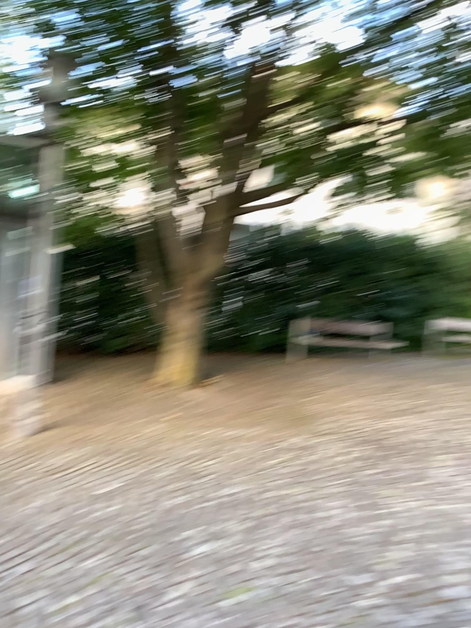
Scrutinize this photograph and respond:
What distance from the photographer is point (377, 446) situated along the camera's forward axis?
4371mm

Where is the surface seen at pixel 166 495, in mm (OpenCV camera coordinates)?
(-428, 1189, 3285)

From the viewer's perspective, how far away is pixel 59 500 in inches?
126

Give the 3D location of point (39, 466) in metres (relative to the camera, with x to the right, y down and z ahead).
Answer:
(-1.45, 1.18, 3.86)

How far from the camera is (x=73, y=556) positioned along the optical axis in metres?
2.49

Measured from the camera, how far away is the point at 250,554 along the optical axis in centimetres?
254

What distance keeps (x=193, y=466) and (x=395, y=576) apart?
1852 millimetres

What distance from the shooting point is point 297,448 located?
4.34 meters

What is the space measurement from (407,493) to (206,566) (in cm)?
154

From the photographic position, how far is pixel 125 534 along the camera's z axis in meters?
2.73

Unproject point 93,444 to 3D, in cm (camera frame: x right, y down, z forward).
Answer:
(-119, 115, 438)

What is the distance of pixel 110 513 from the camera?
9.89ft

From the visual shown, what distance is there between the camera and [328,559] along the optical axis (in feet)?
8.17

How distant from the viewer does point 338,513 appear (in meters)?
3.03
